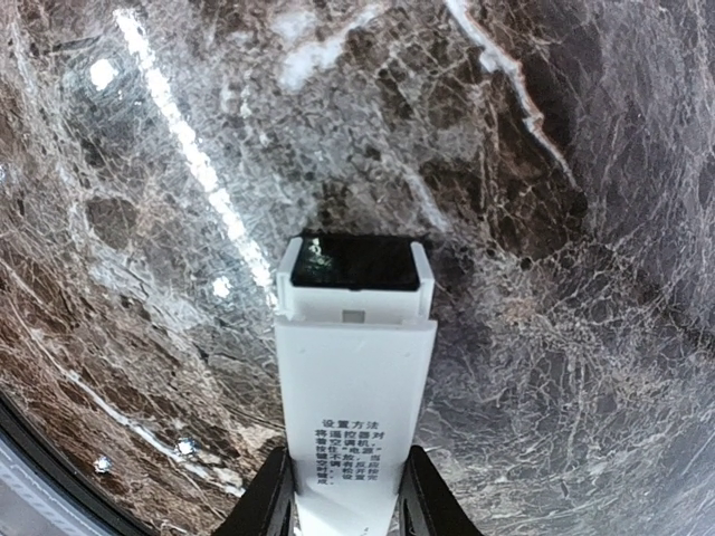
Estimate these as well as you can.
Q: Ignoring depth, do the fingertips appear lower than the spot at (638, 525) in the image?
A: no
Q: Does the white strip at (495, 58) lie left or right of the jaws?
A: right
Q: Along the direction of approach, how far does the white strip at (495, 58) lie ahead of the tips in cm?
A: about 2.1 centimetres
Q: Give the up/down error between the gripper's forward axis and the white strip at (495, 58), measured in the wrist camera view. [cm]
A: up 9.8 centimetres
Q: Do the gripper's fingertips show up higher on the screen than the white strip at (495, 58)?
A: no
